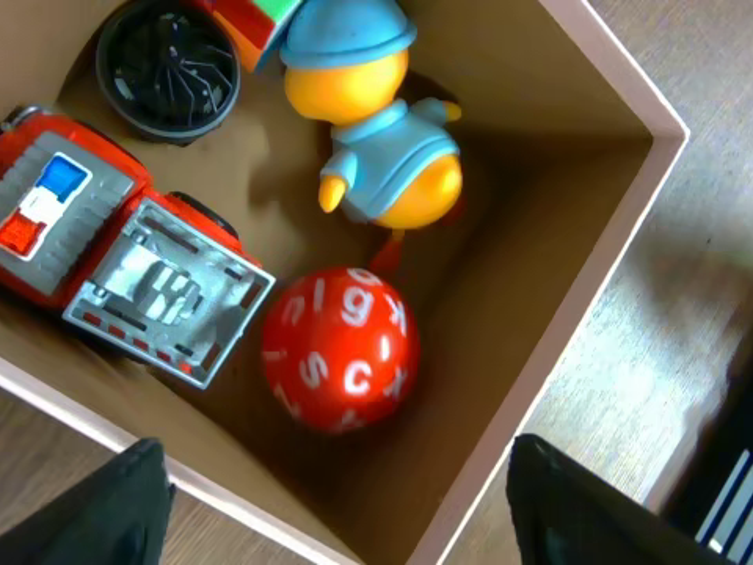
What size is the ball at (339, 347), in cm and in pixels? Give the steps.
Real span ≈ 6.3 cm
Edges: (315, 273), (365, 424)
Span in pixels = √((365 − 315)² + (424 − 273)²) = 159 px
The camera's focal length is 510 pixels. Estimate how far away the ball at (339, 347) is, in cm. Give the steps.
Distance = focal length × real span ÷ span in pixels = 510 × 6.3 ÷ 159 = 20.2 cm
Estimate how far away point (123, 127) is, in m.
0.207
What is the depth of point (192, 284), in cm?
14.2
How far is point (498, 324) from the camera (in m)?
0.201
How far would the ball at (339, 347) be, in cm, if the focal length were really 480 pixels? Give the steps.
Distance = focal length × real span ÷ span in pixels = 480 × 6.3 ÷ 159 = 19.0 cm
